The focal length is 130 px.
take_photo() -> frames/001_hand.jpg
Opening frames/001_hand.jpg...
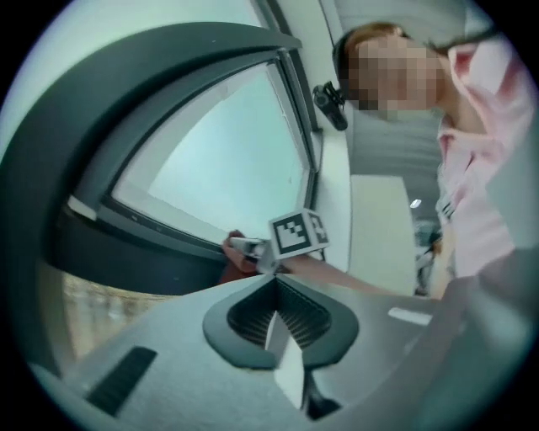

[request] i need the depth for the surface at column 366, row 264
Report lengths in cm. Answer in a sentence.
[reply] The surface at column 366, row 264 lies at roughly 62.8 cm from the camera.
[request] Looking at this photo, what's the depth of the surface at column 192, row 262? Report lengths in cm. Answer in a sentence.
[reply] The picture puts the surface at column 192, row 262 at a depth of 19.3 cm.
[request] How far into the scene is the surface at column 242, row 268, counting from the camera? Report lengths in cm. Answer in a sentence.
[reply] The range from the camera to the surface at column 242, row 268 is 21.8 cm.
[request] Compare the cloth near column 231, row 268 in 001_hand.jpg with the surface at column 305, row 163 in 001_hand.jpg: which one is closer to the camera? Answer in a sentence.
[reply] Comparing how far the cloth near column 231, row 268 in 001_hand.jpg and the surface at column 305, row 163 in 001_hand.jpg are from the camera, the nearer is the cloth near column 231, row 268 in 001_hand.jpg.
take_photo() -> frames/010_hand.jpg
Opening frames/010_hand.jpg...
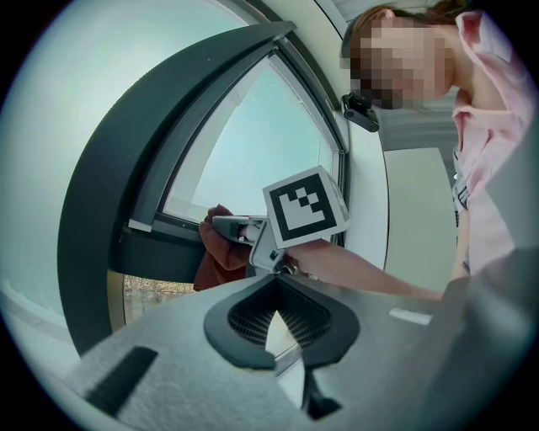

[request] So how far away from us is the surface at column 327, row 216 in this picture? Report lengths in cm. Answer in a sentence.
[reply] The range from the camera to the surface at column 327, row 216 is 10.7 cm.
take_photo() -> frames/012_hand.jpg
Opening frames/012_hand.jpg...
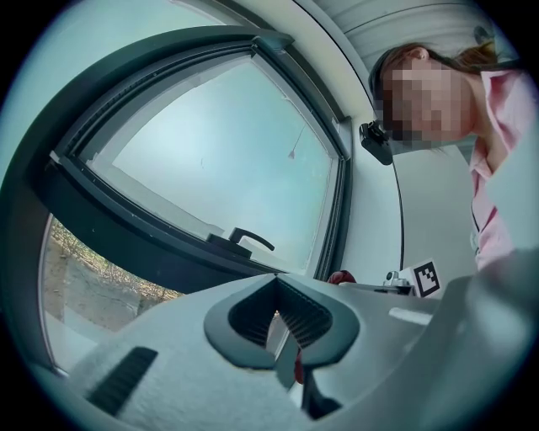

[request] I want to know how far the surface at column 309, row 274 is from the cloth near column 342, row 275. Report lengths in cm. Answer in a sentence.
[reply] Measured in 3D, the distance from the surface at column 309, row 274 to the cloth near column 342, row 275 is 34.7 cm.
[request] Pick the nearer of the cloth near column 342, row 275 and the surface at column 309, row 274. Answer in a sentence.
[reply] Comparing the cloth near column 342, row 275 and the surface at column 309, row 274, the smaller distance from the camera belongs to the cloth near column 342, row 275.
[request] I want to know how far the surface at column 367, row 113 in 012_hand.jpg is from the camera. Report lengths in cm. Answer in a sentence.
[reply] Measured from the camera, the surface at column 367, row 113 in 012_hand.jpg is 86.6 cm away.
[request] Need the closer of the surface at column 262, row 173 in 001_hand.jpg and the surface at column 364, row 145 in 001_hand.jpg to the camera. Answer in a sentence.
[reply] Between the surface at column 262, row 173 in 001_hand.jpg and the surface at column 364, row 145 in 001_hand.jpg, the one more in the foreground is the surface at column 262, row 173 in 001_hand.jpg.
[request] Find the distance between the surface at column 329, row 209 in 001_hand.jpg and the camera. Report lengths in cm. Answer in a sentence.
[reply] The distance from the camera to the surface at column 329, row 209 in 001_hand.jpg is 84.8 cm.
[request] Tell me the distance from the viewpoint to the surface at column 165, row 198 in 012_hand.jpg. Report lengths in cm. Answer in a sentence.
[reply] The surface at column 165, row 198 in 012_hand.jpg sits 22.9 cm from the camera.
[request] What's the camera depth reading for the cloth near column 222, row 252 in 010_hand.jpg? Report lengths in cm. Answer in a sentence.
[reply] The cloth near column 222, row 252 in 010_hand.jpg has a depth from the camera of 16.1 cm.
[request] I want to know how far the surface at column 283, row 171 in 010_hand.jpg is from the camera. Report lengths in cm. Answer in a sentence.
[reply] The distance from the camera to the surface at column 283, row 171 in 010_hand.jpg is 45.9 cm.
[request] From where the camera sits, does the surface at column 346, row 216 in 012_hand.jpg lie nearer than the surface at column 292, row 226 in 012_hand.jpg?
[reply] no
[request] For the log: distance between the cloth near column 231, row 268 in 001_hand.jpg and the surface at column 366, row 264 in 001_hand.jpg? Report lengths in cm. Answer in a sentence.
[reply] The vector from the cloth near column 231, row 268 in 001_hand.jpg to the surface at column 366, row 264 in 001_hand.jpg has a length of 77.5 cm.
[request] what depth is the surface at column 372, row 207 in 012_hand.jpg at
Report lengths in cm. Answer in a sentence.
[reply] The picture puts the surface at column 372, row 207 in 012_hand.jpg at a depth of 53.4 cm.
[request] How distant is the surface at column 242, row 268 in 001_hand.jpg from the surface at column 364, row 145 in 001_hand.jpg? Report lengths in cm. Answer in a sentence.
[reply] The surface at column 242, row 268 in 001_hand.jpg lies at a distance from the surface at column 364, row 145 in 001_hand.jpg of about 207.5 cm.
